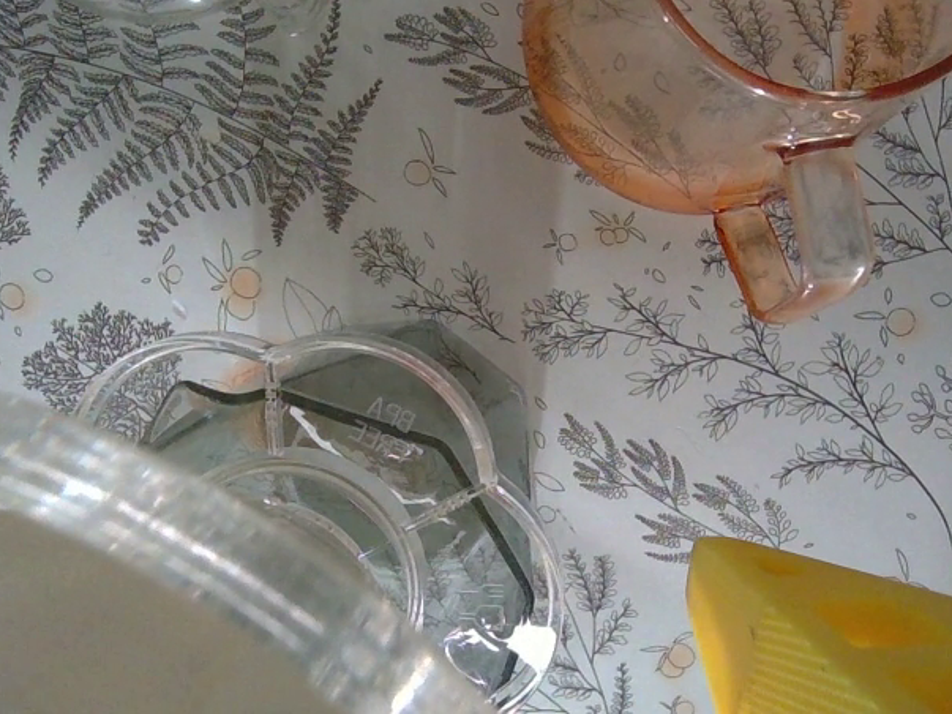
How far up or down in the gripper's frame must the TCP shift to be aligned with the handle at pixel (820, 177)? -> up: 0.049 metres
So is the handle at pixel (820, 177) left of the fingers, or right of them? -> right
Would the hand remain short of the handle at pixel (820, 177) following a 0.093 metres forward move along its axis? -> no
